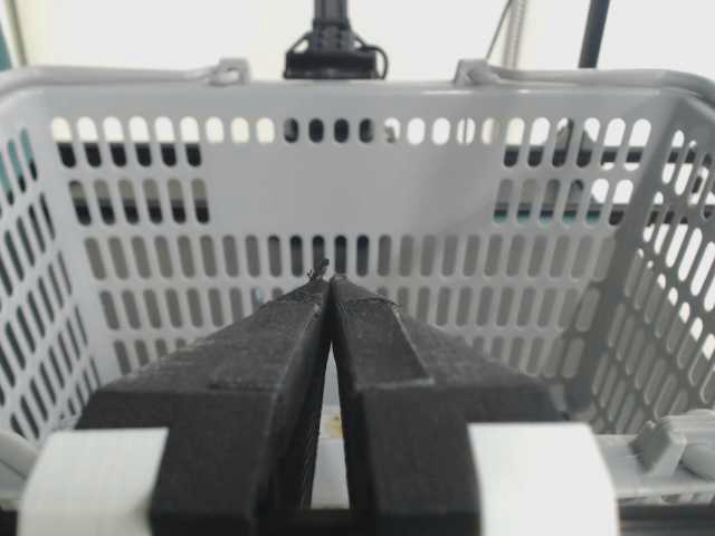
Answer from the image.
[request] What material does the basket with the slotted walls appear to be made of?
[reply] Plastic
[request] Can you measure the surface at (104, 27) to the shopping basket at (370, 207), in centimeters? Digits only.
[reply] 78.6
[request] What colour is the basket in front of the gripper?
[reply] Light grey
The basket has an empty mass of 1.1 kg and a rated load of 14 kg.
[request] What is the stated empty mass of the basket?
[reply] 1.1 kg
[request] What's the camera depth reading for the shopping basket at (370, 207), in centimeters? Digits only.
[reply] 51.4
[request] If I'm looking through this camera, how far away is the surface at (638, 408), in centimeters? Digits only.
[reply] 48.1
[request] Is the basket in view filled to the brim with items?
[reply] No
